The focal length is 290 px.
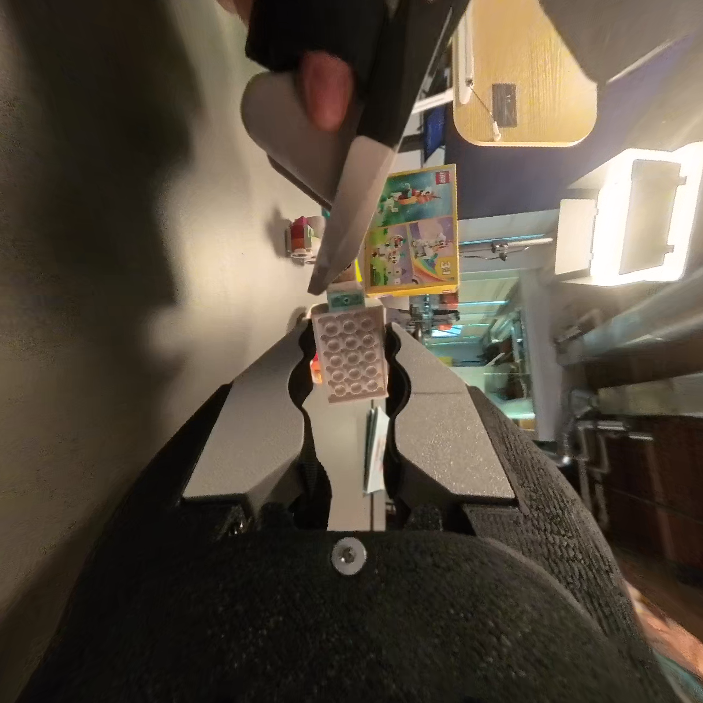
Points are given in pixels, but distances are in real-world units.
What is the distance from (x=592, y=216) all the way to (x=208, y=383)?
0.929 m

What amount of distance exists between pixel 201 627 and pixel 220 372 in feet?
0.348

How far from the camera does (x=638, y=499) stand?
346.1 centimetres

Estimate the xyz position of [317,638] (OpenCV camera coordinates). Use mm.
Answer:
(-5, 40, 41)

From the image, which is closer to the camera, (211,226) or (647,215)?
(211,226)

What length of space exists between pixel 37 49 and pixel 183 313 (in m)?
0.075

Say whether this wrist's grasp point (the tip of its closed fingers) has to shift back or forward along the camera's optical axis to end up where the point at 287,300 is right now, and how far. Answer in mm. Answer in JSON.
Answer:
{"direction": "forward", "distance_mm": 53}

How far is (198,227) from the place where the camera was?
0.409 feet

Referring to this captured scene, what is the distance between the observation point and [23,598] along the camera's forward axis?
0.069 meters

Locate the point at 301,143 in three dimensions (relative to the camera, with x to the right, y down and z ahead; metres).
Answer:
(-0.019, -0.078, 0.110)

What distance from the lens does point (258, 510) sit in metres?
0.064

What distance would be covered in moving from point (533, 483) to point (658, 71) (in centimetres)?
220.2

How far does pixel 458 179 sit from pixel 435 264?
1.826 m

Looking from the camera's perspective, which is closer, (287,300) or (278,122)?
(278,122)

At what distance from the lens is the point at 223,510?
0.061m

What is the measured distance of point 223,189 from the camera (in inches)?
5.55

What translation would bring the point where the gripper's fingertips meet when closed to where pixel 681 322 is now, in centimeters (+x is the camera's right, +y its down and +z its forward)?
(263.5, -21.9, 219.8)

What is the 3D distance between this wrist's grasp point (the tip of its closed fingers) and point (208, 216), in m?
0.081

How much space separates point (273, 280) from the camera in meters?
0.188

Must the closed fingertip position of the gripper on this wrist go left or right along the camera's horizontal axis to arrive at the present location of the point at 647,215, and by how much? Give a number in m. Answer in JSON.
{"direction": "right", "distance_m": 0.483}

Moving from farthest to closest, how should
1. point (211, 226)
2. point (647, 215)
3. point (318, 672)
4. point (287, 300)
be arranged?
point (647, 215)
point (287, 300)
point (211, 226)
point (318, 672)

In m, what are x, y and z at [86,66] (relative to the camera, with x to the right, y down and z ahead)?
(-0.076, -0.081, 0.084)

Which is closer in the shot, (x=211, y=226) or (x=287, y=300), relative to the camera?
(x=211, y=226)

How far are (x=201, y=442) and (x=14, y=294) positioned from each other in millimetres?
55

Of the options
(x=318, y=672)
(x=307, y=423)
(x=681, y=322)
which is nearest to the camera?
(x=318, y=672)

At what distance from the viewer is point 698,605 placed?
100.12 inches

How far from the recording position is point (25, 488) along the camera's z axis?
70 millimetres
